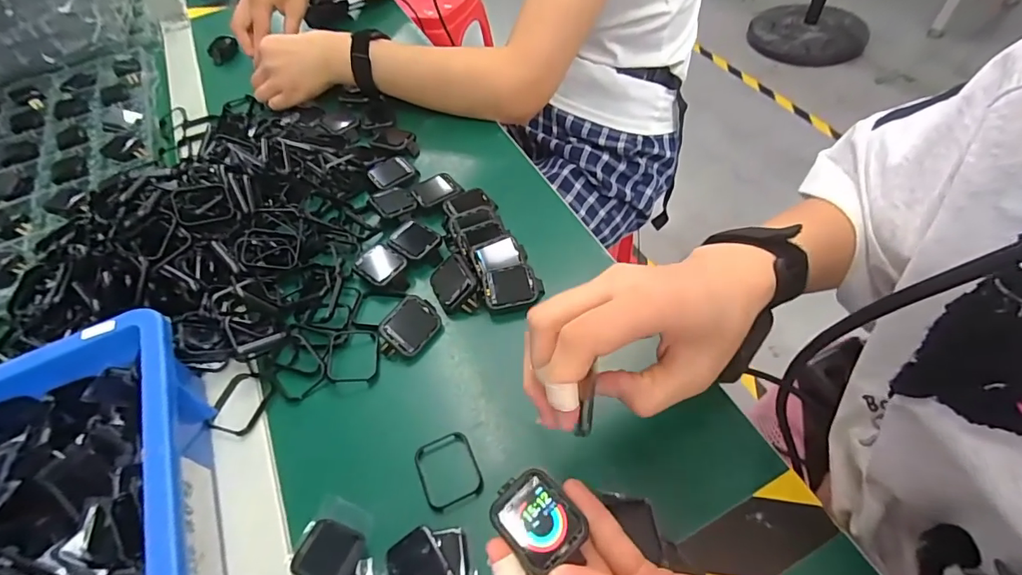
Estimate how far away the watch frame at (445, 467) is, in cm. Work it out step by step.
Opposite edges: (434, 440), (460, 502)
Real size: about 4.4 cm
Apparent size = sqrt((460 - 434)^2 + (502 - 440)^2) = 67 px
Focal length: about 480 px
Distance = focal length * real size / apparent size = 480 * 4.4 / 67 = 31.5 cm
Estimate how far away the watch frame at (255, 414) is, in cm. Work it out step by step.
Opposite edges: (258, 373), (225, 432)
Real size: about 5.0 cm
Apparent size = sqrt((258 - 225)^2 + (432 - 373)^2) = 68 px
Distance = focal length * real size / apparent size = 480 * 5.0 / 68 = 35.3 cm
